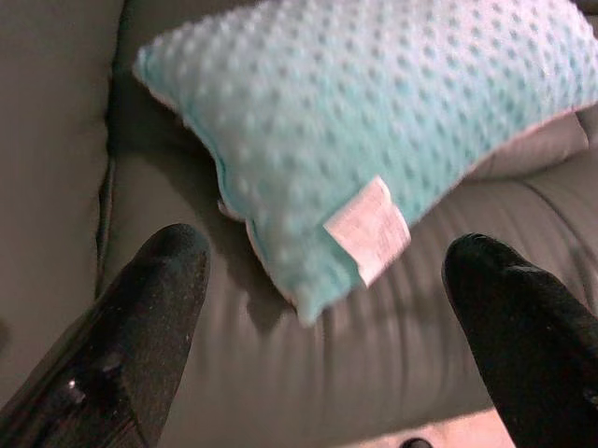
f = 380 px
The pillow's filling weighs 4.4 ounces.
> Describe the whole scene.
A pale teal pillow with a bumpy dotted texture and a white tag lies on a grey-brown padded seat. Two dark, shiny gripper fingers reach in from the lower left and lower right. A bit of light floor shows at the bottom edge.
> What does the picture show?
A light teal, dotted pillow with a white tag rests on a grey-brown couch, seen between two dark gripper fingers.
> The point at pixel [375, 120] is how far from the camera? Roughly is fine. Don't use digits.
Two hundred fifty-five millimetres.
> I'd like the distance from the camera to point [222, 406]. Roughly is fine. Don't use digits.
Two hundred sixty millimetres.
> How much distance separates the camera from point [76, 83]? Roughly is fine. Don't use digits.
Two hundred sixty-one millimetres.
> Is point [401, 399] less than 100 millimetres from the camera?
No.
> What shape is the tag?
The tag is roughly rectangular.
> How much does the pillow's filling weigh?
4.4 ounces
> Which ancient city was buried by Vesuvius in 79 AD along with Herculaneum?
Pompeii
